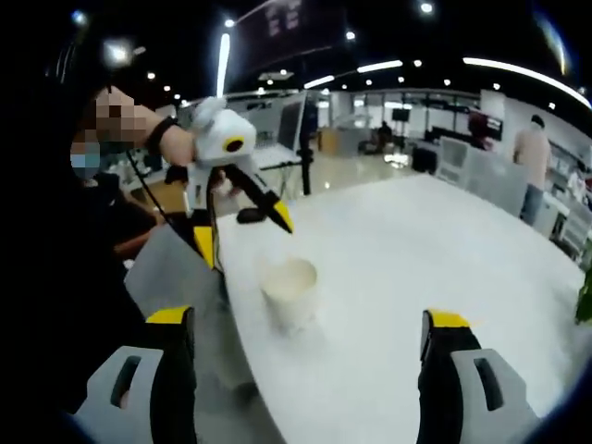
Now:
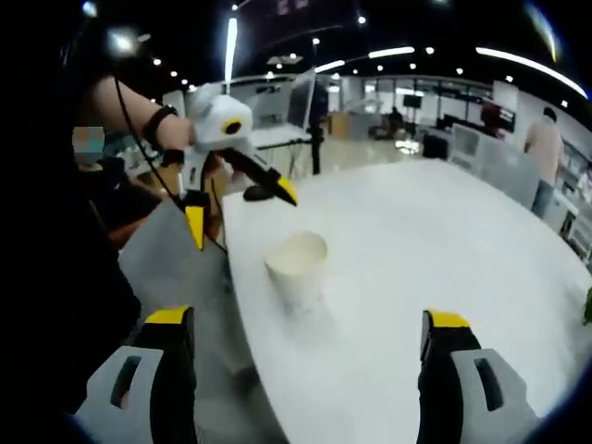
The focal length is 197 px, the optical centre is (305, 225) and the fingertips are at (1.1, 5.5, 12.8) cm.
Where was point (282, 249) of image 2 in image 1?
[275, 275]
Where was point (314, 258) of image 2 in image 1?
[304, 284]
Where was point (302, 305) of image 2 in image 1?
[295, 326]
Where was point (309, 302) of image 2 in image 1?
[301, 322]
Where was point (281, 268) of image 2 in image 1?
[275, 294]
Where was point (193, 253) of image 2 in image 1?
[192, 275]
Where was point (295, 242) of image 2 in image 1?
[287, 269]
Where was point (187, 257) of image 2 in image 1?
[186, 278]
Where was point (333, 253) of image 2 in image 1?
[324, 275]
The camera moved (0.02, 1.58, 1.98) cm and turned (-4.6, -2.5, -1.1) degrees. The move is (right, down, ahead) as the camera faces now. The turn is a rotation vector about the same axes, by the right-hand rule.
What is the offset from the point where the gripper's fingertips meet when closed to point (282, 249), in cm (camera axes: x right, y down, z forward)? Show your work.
Same point in image 1: (275, 275)
Lens distortion: too large to triangulate
Depth by eye ≈ 22.4 cm
Right of the camera = (x − centre x) × depth ÷ focal length = (282 − 305) × 22.4 ÷ 197 = -2.6 cm
Down from the camera = (y − centre y) × depth ÷ focal length = (249 − 225) × 22.4 ÷ 197 = 2.7 cm
From the fingertips = (right, down, depth) − fingertips = (-2.6, 2.7, 22.4) − (1.1, 5.5, 12.8) = (-3.7, -2.8, 9.6) cm
Is that point where the fingertips would close? no
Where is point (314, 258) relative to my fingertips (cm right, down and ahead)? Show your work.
Same point in image 1: (304, 284)
Lens distortion: small
Without the rotation = (304, 284) rotated by (4.6, 2.5, 1.1) degrees = (312, 267)
Parallax in y = 267 − 258 = 9 px, too small to triangulate
Depth by eye ≈ 21.0 cm
Right of the camera = (x − centre x) × depth ÷ focal length = (314 − 305) × 21.0 ÷ 197 = 1.0 cm
Down from the camera = (y − centre y) × depth ÷ focal length = (258 − 225) × 21.0 ÷ 197 = 3.5 cm
From the fingertips = (right, down, depth) − fingertips = (1.0, 3.5, 21.0) − (1.1, 5.5, 12.8) = (-0.1, -2.0, 8.2) cm
Is that point where the fingertips would close? no
